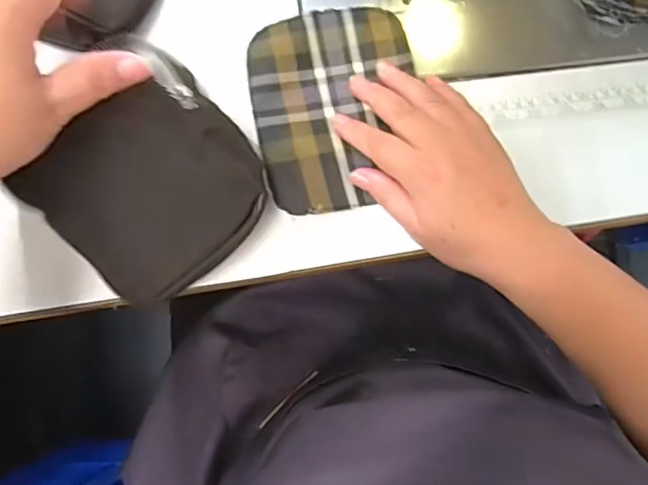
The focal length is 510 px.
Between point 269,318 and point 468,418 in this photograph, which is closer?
point 468,418

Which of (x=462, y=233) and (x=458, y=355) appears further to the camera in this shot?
(x=458, y=355)

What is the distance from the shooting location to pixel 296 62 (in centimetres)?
36.8

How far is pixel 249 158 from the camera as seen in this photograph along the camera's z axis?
13.35 inches

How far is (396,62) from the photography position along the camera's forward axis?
0.365 m

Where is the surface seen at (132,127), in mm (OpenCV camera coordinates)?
(-110, -68, 328)

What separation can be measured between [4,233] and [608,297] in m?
0.389

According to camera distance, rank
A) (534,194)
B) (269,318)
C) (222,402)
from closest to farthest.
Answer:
(534,194) → (222,402) → (269,318)

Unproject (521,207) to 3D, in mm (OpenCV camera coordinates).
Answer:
(124, -22, 309)

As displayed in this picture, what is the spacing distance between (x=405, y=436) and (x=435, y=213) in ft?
0.431

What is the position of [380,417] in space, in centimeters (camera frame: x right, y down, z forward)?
(3.4, 10.4, 30.1)

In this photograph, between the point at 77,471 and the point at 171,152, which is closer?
the point at 171,152

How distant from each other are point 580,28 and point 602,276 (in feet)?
0.643

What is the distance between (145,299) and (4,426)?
0.755m

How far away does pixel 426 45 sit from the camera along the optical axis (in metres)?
0.475

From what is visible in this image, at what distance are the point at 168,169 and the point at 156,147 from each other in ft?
0.047

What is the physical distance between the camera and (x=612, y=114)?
35.7 centimetres

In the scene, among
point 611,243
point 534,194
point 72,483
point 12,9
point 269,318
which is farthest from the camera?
point 611,243

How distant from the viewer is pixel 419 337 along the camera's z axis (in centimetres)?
52.3

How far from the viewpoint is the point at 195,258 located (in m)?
0.338

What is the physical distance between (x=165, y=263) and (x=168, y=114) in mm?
91

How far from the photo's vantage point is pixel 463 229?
11.94 inches

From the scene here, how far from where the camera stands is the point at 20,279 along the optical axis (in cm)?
35.7
